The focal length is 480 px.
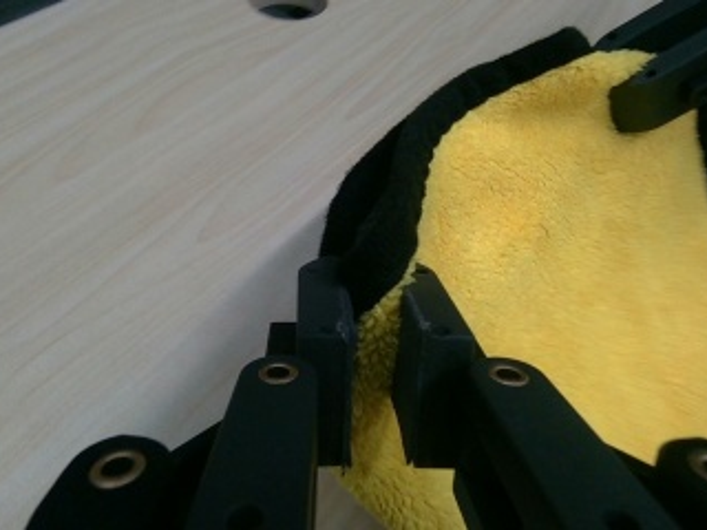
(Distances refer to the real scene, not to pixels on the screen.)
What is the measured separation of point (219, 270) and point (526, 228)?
11.4 cm

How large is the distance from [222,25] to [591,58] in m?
0.20

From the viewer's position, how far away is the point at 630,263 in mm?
186

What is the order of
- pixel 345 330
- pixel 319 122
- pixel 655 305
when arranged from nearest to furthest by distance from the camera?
1. pixel 345 330
2. pixel 655 305
3. pixel 319 122

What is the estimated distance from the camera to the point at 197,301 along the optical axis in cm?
17.9

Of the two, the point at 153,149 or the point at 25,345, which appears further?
the point at 153,149

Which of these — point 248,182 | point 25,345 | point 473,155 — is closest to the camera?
point 473,155

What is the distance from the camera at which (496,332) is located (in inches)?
5.82

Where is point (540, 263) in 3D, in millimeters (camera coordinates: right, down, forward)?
(63, 0, 169)

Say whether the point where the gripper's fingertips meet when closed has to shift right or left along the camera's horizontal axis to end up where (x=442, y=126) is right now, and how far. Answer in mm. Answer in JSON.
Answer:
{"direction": "right", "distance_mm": 22}

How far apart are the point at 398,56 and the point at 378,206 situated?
0.672 feet

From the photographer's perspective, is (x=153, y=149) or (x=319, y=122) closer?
(x=153, y=149)

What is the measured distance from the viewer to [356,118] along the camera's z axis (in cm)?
24.3

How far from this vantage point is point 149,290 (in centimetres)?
17.8

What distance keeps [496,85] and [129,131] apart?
168 millimetres

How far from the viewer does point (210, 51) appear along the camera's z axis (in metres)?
0.26

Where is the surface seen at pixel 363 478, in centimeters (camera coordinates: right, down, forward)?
(0.2, 4.4, 9.8)

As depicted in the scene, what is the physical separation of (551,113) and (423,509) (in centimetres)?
12.4

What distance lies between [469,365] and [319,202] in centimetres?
14.6

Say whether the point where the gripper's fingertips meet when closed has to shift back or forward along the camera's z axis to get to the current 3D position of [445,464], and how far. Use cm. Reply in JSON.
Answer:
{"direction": "back", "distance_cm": 3.2}

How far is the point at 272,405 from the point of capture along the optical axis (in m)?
0.07

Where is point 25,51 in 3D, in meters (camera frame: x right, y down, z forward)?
(-0.174, -0.113, 0.241)

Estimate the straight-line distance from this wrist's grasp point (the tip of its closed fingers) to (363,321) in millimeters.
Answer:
22

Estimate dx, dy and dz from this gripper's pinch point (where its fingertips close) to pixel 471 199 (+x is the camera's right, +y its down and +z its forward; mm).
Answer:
(32, -26, 26)

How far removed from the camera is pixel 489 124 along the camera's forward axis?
0.461ft

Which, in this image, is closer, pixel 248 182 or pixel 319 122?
pixel 248 182

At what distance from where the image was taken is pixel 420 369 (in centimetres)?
7.7
